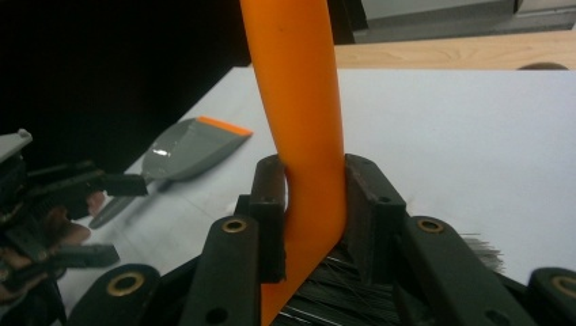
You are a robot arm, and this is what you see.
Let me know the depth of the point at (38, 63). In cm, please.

54.2 cm.

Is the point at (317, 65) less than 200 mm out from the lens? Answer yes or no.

Yes.

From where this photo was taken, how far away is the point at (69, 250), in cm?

21.7 cm.

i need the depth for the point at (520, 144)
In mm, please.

252 mm.

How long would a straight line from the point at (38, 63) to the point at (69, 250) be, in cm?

50.7 cm.

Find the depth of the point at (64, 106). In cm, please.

58.0 cm.

